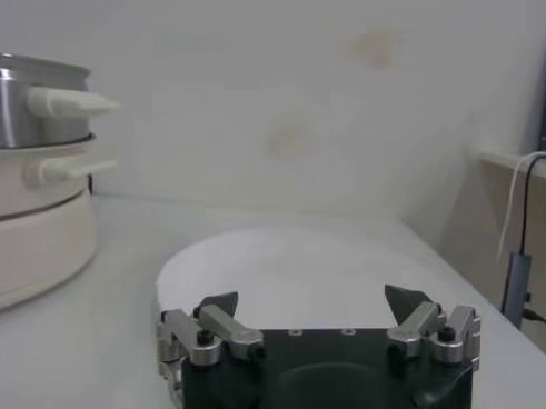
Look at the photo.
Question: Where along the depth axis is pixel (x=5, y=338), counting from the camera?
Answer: 31.8 cm.

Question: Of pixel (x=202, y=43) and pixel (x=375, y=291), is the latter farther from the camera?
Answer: No.

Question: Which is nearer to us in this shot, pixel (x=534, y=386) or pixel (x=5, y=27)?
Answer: Pixel (x=534, y=386).

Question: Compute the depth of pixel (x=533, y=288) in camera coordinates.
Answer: 74.5 cm.

